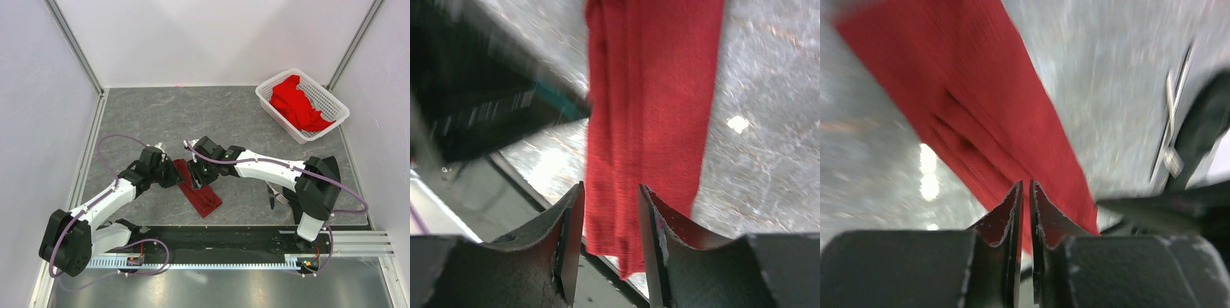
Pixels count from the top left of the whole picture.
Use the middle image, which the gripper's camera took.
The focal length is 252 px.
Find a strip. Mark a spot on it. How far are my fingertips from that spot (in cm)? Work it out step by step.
Where the fingertips would meet: at (610, 189), depth ~ 14.9 cm
Strip: at (653, 115), depth ~ 17.9 cm
Forward = object depth - fingertip depth = 17.9 - 14.9 = 3.0 cm
Right of the fingertips ~ 3.0 cm
Down from the fingertips ~ -4.8 cm
Distance = sqrt(forward**2 + right**2 + down**2) = sqrt(3.0**2 + 3.0**2 + (-4.8)**2) = 6.4 cm
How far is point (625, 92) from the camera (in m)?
0.18
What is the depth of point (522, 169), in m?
0.27
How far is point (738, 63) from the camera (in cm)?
17.0
